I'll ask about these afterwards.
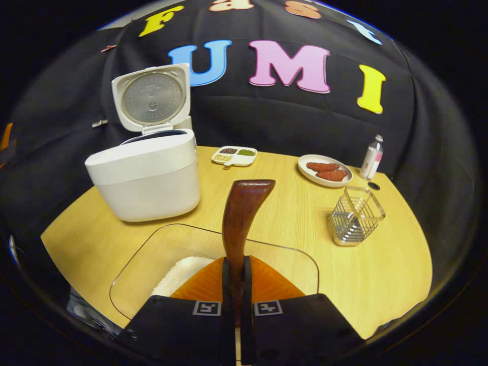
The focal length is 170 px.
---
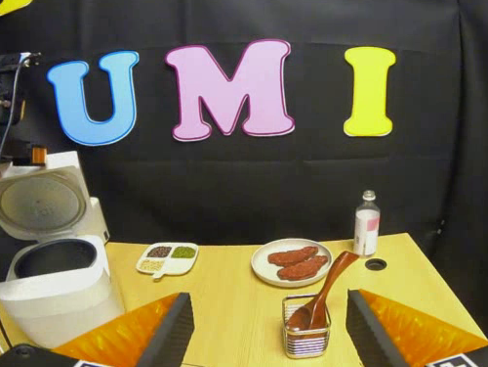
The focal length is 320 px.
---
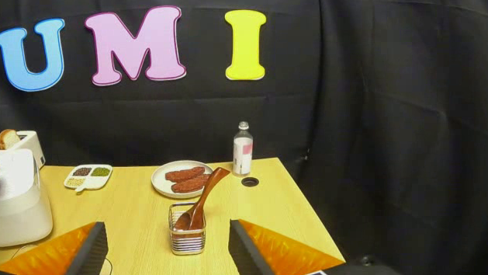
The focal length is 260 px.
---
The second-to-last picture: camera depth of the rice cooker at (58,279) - 43.8 cm
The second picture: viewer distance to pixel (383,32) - 77.1 cm
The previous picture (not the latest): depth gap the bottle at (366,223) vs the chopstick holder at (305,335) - 27.0 cm
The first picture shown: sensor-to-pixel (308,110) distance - 60.9 cm
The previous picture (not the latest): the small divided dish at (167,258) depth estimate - 80.4 cm
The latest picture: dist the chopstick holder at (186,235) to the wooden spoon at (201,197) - 9.9 cm
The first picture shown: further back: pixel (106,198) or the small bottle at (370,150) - the small bottle at (370,150)
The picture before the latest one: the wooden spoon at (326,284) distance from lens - 47.6 cm
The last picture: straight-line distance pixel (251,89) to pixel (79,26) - 69.9 cm
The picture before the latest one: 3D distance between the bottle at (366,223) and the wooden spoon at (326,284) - 28.2 cm
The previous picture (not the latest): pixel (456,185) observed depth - 90.6 cm
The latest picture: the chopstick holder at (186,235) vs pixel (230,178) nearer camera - the chopstick holder at (186,235)
